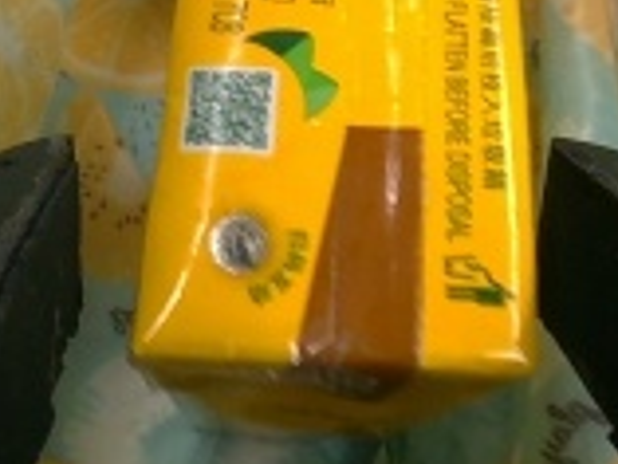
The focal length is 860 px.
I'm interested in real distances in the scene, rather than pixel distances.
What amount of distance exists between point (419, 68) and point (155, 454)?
0.377 ft

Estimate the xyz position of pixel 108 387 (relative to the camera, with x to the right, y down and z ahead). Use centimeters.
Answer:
(-4.3, 3.3, 18.2)

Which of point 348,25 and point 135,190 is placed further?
point 135,190

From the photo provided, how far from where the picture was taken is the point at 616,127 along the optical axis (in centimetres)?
13.2

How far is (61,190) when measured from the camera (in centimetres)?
8.6

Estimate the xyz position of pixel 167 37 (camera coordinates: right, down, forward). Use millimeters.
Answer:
(-35, -48, 204)

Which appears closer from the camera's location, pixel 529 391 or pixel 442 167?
pixel 442 167

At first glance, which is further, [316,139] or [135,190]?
[135,190]

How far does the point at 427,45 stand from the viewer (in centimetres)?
9.5

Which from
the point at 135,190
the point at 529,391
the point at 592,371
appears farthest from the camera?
the point at 135,190

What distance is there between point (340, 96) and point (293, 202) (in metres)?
0.013

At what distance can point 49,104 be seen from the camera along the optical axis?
0.549 feet

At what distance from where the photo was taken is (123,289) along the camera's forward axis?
0.615 feet

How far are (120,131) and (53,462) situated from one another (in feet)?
0.242

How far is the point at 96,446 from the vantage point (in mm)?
179

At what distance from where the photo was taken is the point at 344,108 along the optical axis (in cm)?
9.2

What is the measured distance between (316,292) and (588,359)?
1.14 inches

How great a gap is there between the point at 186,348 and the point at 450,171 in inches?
1.30

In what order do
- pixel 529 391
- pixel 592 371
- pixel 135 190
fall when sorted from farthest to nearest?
1. pixel 135 190
2. pixel 529 391
3. pixel 592 371

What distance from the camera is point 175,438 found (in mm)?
180

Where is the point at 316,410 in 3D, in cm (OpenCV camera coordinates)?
(0.1, 2.3, 11.3)

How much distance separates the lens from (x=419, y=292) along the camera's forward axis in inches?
3.48
